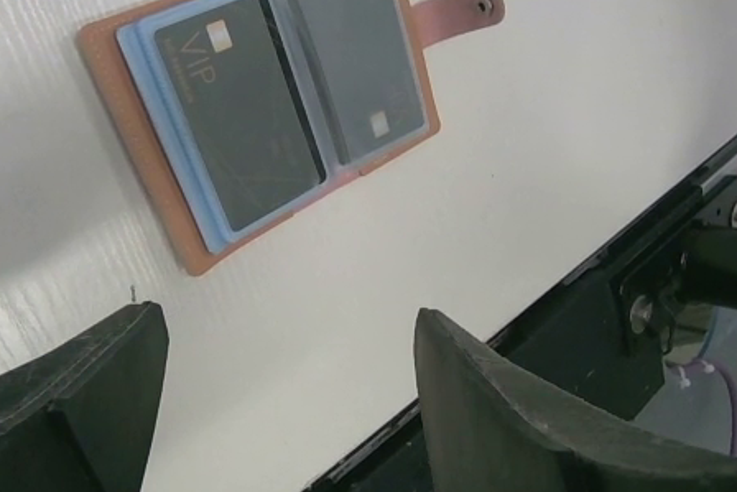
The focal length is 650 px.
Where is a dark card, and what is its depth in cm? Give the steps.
Position in the image: (222, 53)
Edge pixels: (207, 12), (283, 205)
Span in pixels = sqrt((283 - 207)**2 + (205 - 12)**2) = 207 px
Actual span ~ 8.4 cm
Depth = focal length * actual span / span in pixels = 650 * 8.4 / 207 = 26.4 cm
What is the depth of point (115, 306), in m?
0.25
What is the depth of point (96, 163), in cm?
24.0
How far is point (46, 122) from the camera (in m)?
0.23
